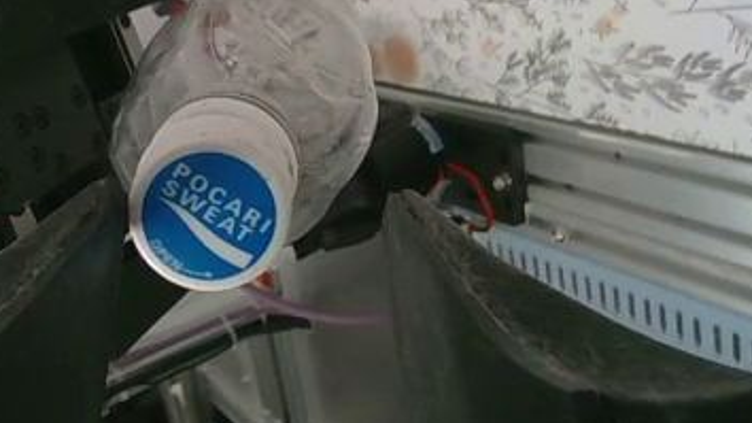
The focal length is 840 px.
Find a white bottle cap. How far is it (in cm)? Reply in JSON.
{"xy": [211, 192], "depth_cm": 14.6}
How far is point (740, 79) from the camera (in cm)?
41.5
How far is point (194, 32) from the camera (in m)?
0.208
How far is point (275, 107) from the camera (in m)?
0.182
